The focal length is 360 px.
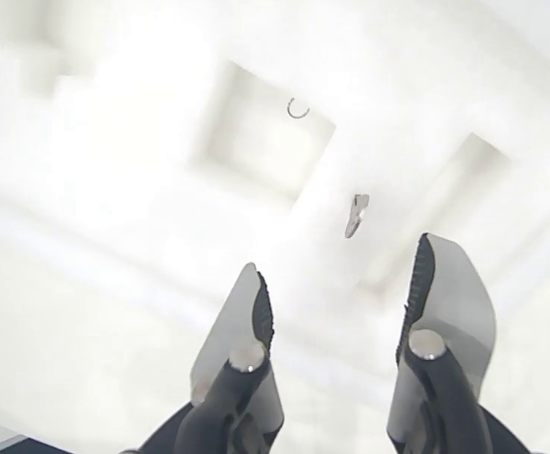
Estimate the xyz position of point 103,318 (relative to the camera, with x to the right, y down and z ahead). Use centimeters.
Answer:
(-12.1, 6.5, 27.1)

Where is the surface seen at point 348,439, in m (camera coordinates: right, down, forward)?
(0.061, 0.180, 0.281)

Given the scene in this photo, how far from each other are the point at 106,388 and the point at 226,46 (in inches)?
11.42

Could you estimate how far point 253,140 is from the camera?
160 millimetres

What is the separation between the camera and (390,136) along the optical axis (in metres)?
0.142

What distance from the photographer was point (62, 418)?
1.131 feet

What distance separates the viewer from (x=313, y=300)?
0.183m

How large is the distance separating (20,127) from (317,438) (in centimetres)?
28.9

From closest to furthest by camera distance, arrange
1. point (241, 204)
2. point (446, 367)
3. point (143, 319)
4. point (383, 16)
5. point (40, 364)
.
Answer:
point (446, 367)
point (383, 16)
point (241, 204)
point (143, 319)
point (40, 364)

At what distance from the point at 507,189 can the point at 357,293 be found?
0.084m

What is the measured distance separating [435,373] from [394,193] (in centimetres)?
9.4

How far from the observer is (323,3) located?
12.8 centimetres

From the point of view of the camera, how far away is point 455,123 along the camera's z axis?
0.133 m

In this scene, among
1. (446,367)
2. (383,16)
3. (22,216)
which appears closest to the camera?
(446,367)

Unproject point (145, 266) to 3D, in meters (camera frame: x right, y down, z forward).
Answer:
(-0.064, 0.020, 0.192)

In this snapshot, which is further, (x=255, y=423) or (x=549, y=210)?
(x=549, y=210)

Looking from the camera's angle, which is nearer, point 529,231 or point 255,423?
point 255,423

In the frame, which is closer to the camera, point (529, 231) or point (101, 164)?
point (529, 231)

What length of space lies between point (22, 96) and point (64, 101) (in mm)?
19

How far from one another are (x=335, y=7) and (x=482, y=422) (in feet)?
0.433

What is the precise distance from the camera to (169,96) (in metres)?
0.157

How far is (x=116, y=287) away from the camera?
0.192 m

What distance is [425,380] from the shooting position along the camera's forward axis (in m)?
0.072
